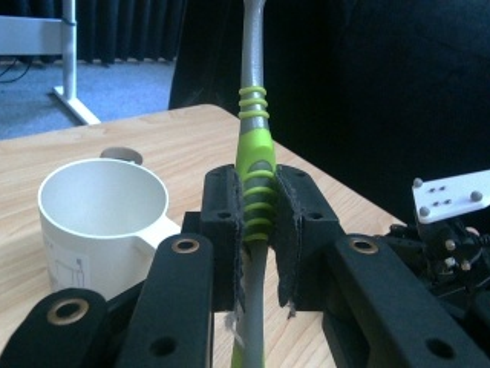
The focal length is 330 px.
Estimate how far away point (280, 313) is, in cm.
28.4
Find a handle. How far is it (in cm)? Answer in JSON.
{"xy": [254, 177], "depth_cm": 10.4}
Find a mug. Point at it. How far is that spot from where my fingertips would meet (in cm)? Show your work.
Where the fingertips would meet: pixel (251, 206), depth ≈ 11.4 cm
Mug: pixel (100, 223), depth ≈ 24.8 cm
Ahead = object depth - fingertip depth = 24.8 - 11.4 = 13.4 cm
Right of the fingertips ≈ -10.2 cm
Down from the fingertips ≈ 2.1 cm
Total distance = √(ahead² + right² + down²) = √(13.4² + (-10.2)² + 2.1²) = 17.0 cm
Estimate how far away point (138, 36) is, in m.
2.445
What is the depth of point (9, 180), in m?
0.329
